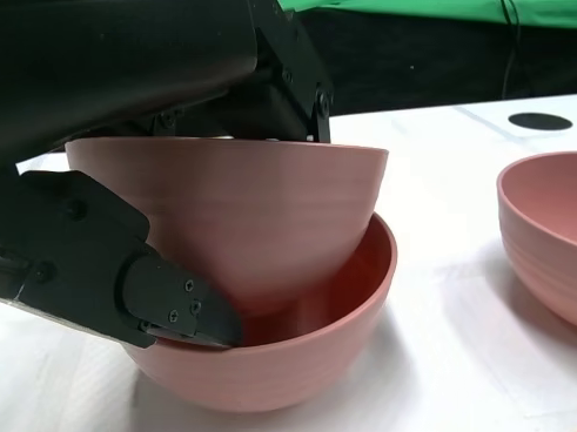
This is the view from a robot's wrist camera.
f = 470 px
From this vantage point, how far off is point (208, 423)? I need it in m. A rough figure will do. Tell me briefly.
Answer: Depth: 0.18 meters.
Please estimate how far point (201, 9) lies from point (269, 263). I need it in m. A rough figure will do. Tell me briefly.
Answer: About 0.08 meters apart.
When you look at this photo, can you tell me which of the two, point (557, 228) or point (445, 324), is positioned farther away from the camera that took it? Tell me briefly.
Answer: Farther: point (557, 228)
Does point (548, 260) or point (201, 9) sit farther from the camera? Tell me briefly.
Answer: Looks like point (548, 260).
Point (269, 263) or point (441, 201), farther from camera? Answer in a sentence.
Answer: Point (441, 201) lies farther out.
